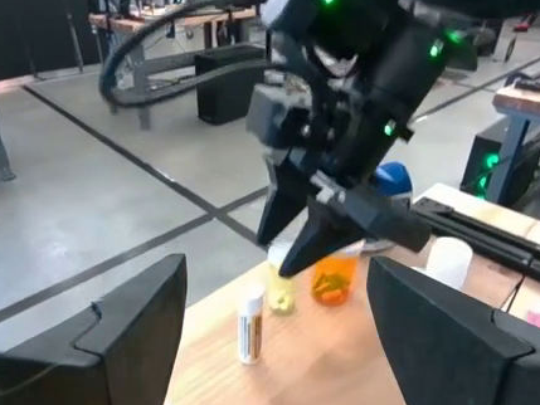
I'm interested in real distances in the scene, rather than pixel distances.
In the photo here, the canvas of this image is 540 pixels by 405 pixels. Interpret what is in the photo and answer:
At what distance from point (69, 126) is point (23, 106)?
82.8cm

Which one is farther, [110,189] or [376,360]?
[110,189]

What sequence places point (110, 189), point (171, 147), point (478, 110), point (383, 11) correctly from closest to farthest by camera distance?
point (383, 11)
point (110, 189)
point (171, 147)
point (478, 110)

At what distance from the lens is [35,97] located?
3986 mm

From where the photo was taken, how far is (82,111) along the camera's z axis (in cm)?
365.5

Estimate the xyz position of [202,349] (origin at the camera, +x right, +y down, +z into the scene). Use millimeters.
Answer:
(-57, 121, 333)

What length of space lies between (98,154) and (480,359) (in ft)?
10.332

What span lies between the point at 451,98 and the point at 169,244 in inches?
135.40

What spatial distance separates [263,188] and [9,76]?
129.61 inches

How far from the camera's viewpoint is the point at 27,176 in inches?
102.95

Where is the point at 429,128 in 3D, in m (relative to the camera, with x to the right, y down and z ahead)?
(1.336, -0.618, 3.492)

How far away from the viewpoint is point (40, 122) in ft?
11.255

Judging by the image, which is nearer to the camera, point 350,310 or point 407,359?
point 407,359

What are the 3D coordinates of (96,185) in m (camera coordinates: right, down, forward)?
(-1.102, -0.108, 2.522)

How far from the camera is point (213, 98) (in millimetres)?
3281

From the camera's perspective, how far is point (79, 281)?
5.909 feet

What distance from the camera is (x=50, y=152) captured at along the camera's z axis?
9.589 ft

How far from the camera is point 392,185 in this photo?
0.412 m

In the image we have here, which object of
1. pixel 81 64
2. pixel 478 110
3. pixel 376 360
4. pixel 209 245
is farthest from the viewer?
pixel 81 64

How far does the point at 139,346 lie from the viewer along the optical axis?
0.067m

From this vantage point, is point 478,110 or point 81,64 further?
point 81,64

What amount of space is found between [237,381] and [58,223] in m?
2.192

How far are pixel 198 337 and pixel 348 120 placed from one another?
218 millimetres
